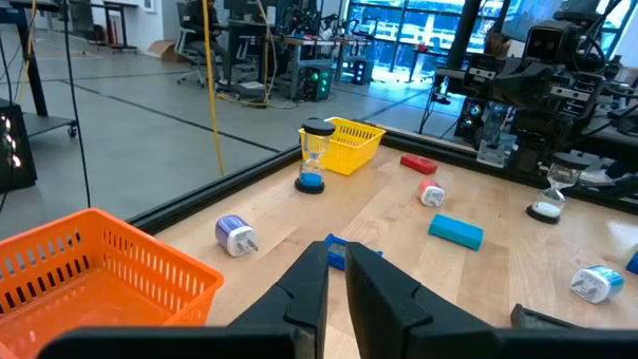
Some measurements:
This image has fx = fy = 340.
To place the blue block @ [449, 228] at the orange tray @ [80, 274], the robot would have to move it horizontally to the left in the image.
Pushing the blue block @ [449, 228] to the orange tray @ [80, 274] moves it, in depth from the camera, closer
